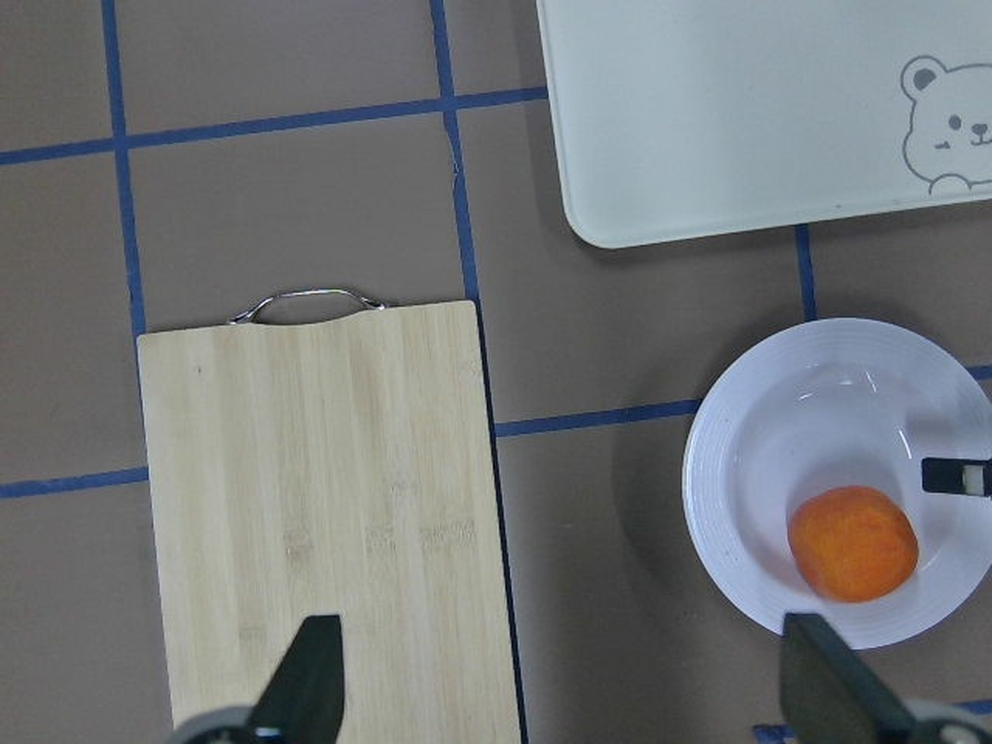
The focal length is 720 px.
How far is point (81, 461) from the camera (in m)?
0.518
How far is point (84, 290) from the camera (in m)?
0.519
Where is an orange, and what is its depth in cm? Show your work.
Pixel: (853, 541)
Edges: (797, 565), (909, 523)
Apparent size = √((909 - 797)² + (565 - 523)²) = 120 px
True size ≈ 7.3 cm
Distance = focal length × true size / apparent size = 720 × 7.3 / 120 = 43.8 cm
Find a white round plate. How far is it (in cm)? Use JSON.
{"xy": [842, 402], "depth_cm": 50.4}
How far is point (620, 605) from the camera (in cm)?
51.4
